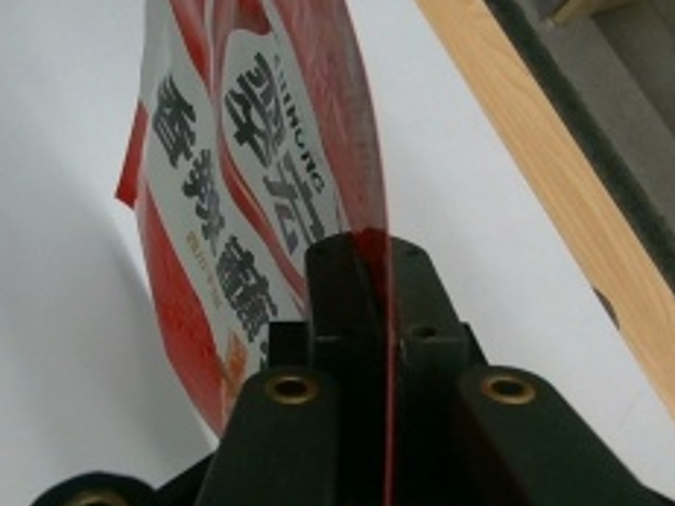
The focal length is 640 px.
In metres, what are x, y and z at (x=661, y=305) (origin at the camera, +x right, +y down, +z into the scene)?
(0.230, 0.037, 0.463)

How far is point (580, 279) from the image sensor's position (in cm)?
41.5

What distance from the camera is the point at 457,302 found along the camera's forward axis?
373 mm

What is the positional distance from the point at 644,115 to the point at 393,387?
5.343 feet

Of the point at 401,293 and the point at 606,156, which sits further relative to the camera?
the point at 606,156

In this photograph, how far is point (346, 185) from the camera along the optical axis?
0.099 metres

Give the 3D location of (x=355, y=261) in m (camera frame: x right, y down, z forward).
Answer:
(0.003, 0.001, 0.100)

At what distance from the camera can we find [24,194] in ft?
0.978

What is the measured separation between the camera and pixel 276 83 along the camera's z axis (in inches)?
4.67

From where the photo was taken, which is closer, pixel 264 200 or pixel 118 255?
pixel 264 200

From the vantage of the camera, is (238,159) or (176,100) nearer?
(238,159)

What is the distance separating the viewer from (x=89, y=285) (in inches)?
11.60

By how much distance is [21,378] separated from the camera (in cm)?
27.0

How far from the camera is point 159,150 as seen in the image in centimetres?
19.6

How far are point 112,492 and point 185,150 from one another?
0.135 metres

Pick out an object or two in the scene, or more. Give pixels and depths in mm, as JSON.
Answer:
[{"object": "packet", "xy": [252, 188], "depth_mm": 151}]

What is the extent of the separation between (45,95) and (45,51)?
0.091 ft

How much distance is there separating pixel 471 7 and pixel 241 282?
16.13 inches
